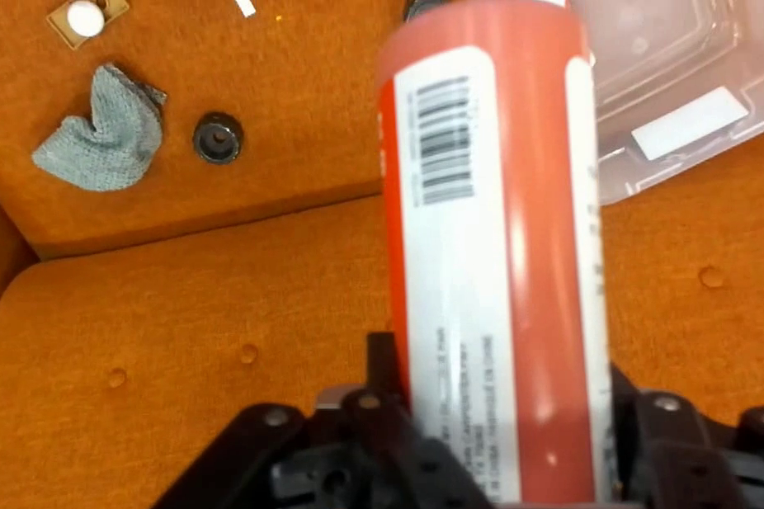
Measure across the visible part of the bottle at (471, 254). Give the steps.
True size ~ 4.5 cm
Endpoints: (390, 259), (601, 247)
Size in the image = sqrt((601 - 390)**2 + (259 - 247)**2) = 211 px
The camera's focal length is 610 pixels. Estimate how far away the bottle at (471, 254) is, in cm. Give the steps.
Depth = focal length * true size / size in the image = 610 * 4.5 / 211 = 13.0 cm
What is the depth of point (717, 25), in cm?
70.0
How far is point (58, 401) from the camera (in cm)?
75.4
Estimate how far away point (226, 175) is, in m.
0.84
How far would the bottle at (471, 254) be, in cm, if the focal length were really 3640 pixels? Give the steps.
Depth = focal length * true size / size in the image = 3640 * 4.5 / 211 = 77.6 cm
